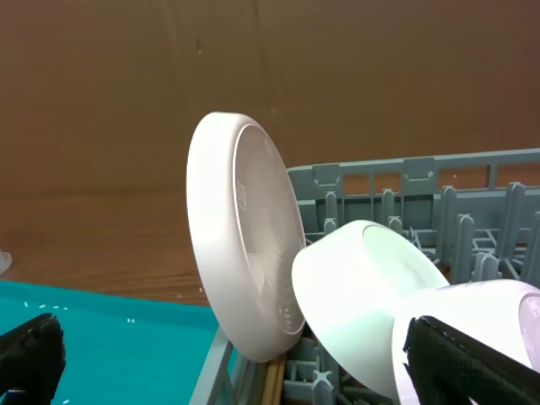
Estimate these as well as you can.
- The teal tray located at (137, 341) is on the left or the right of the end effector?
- left
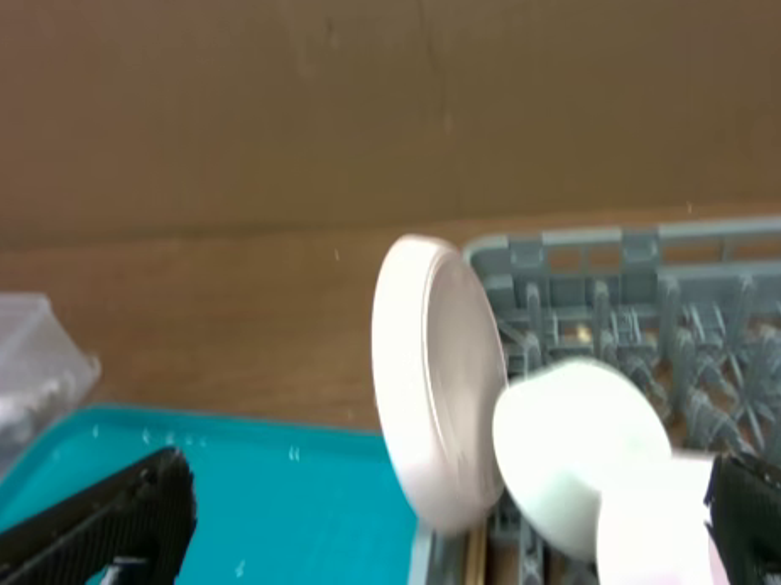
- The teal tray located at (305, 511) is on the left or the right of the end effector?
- left
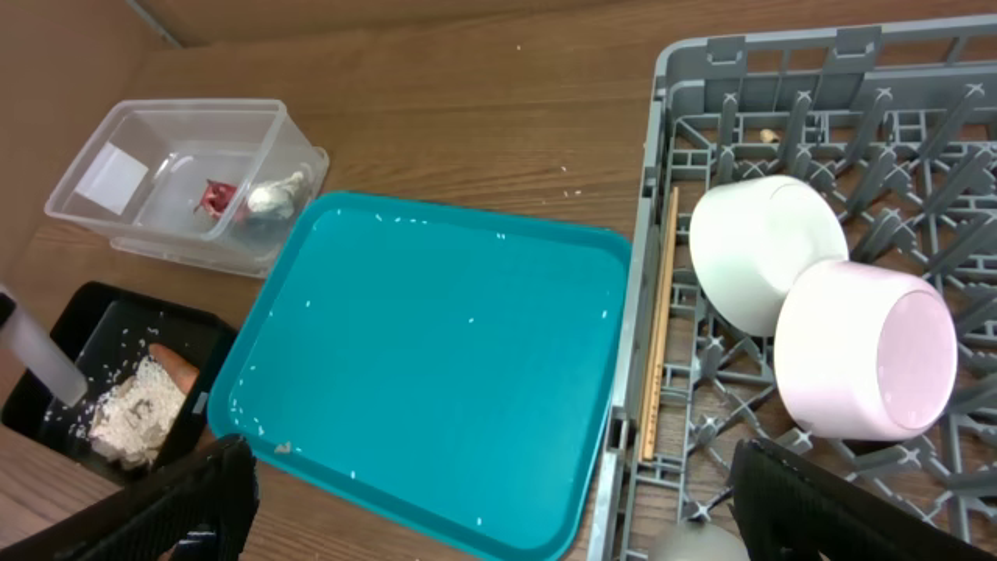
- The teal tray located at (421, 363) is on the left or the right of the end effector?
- left
